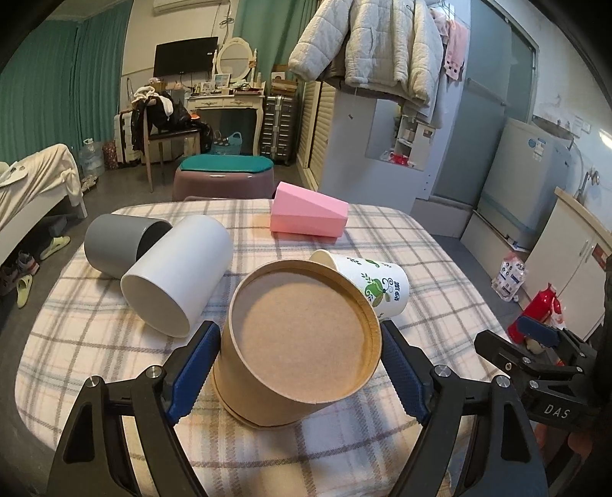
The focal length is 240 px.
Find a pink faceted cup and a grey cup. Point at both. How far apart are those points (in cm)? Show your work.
Pink faceted cup: at (309, 217), depth ≈ 29.0 cm
Grey cup: at (118, 244), depth ≈ 17.5 cm
Offset across the image ≈ 18.7 cm
Depth offset = 29.0 - 17.5 = 11.5 cm
Distance = √(offset across the image² + depth offset²) = √(18.7² + 11.5²) = 22.0 cm
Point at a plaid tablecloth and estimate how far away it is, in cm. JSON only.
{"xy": [344, 451], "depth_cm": 12.3}
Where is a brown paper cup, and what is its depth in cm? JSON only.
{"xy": [299, 343], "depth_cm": 10.3}
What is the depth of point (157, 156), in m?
1.806
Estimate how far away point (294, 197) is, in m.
0.284
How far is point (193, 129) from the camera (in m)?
1.358
